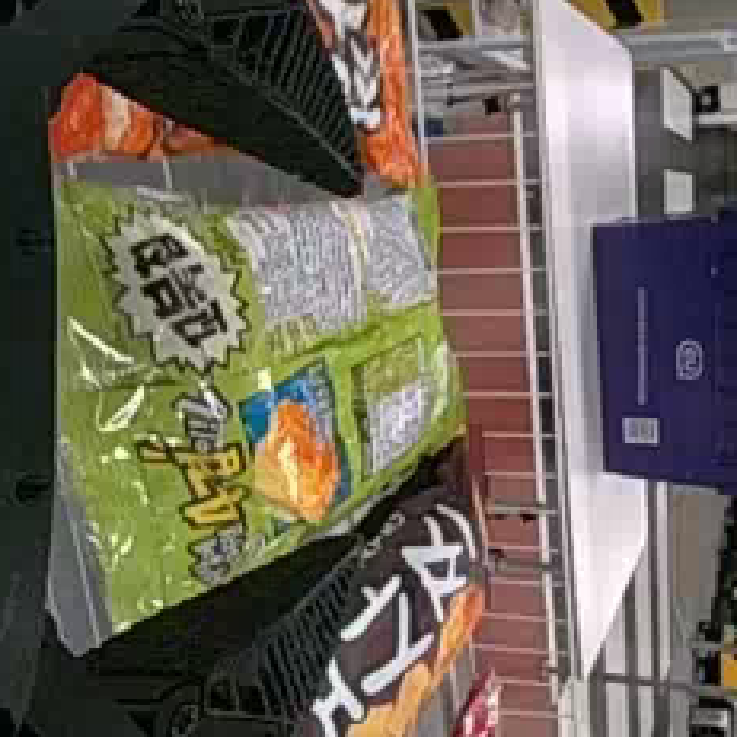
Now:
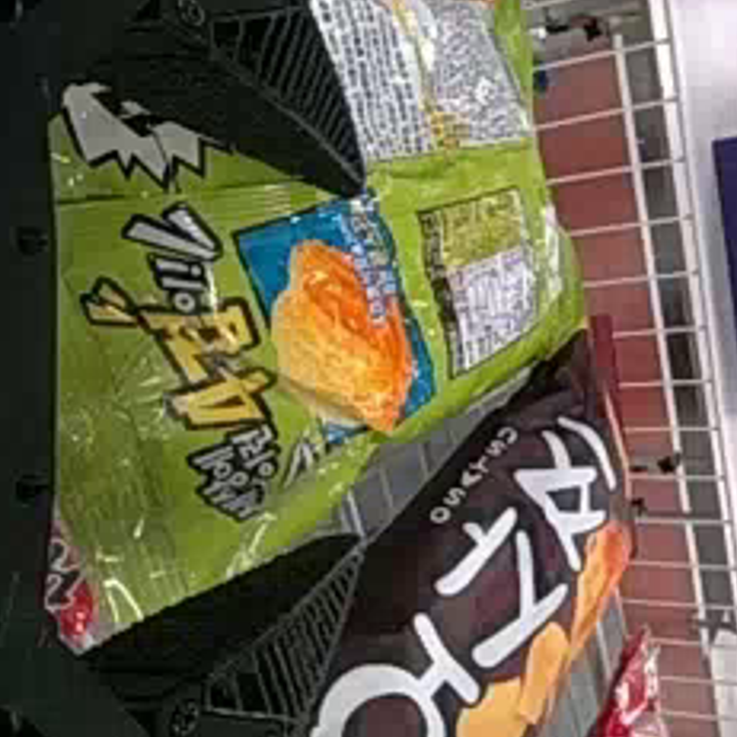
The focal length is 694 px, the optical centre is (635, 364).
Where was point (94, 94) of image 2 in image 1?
[169, 323]
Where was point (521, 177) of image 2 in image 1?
[424, 325]
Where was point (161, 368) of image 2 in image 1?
[181, 488]
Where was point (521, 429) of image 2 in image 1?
[408, 514]
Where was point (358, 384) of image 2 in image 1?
[302, 492]
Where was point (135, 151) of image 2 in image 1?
[188, 355]
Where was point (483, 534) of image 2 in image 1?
[375, 595]
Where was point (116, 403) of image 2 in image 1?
[150, 512]
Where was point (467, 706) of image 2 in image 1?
[354, 723]
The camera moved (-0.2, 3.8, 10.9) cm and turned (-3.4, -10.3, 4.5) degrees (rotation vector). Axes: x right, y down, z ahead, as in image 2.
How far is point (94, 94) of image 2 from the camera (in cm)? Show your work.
Match in image 1: (169, 323)
Lens distortion: too large to triangulate
Depth by eye: about 13.8 cm
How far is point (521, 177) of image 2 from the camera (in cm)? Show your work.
Match in image 1: (424, 325)
Lens distortion: small
With the camera's turn undone = (424, 325) rotated by (3.4, 10.3, -4.5) degrees = (550, 297)
Shift in y = 297 - 177 = 120 px
Pixels from centre = 297 - 364 = -67 px
Depth = (focal length * move down - pixels from centre * move ahead) / shift = (694 * 3.8 - (-67) * 10.9) / 120 = (2637.2 - (-730.3)) / 120 = 3367.5 / 120 = 28.1 cm
